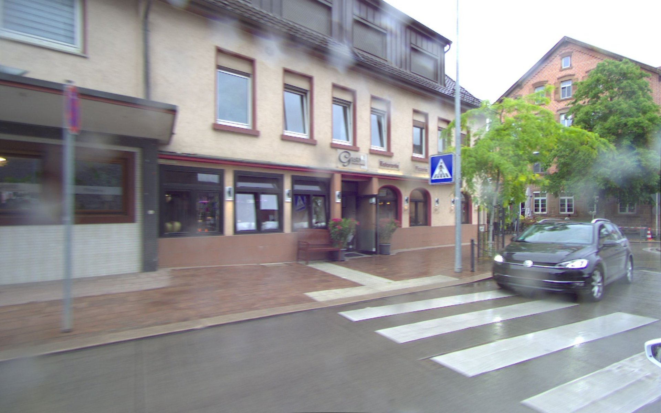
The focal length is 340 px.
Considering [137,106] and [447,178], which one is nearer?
[137,106]

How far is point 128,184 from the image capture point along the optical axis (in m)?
7.16

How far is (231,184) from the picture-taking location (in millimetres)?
8951

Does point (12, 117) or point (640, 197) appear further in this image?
point (640, 197)

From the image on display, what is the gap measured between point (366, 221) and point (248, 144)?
5.11 m

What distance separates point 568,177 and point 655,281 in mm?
21489

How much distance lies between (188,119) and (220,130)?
81 cm

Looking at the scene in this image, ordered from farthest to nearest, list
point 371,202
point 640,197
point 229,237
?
point 640,197
point 371,202
point 229,237

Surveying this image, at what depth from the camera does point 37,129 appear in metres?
6.16

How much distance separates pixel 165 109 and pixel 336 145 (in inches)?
238

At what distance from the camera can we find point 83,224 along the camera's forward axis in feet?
21.9

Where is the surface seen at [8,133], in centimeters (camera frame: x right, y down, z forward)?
(-572, -127, 597)

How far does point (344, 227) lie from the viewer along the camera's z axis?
35.1 ft

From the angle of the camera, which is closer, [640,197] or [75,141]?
[75,141]

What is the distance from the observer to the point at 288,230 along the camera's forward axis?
9.97 meters

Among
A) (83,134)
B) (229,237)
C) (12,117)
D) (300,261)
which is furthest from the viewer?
(300,261)

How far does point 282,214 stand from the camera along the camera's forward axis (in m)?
10.0

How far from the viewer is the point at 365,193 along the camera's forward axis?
480 inches

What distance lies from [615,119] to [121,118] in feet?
97.2

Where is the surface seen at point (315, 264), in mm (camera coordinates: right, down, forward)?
(-480, 1449, 9222)

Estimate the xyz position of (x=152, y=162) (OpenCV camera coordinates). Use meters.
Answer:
(-3.92, -0.97, 7.36)

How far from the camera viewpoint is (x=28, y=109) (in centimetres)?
572

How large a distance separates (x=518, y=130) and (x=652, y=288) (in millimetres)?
5262
